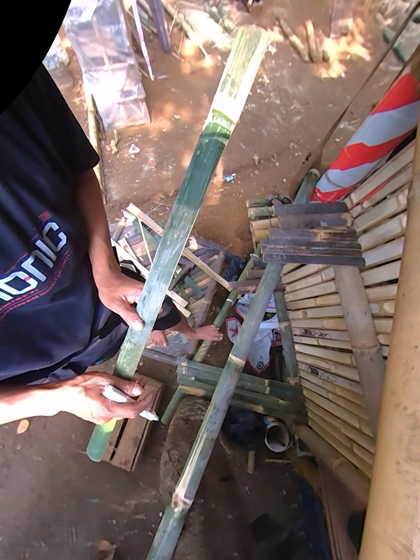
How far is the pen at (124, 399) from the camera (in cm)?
35.4
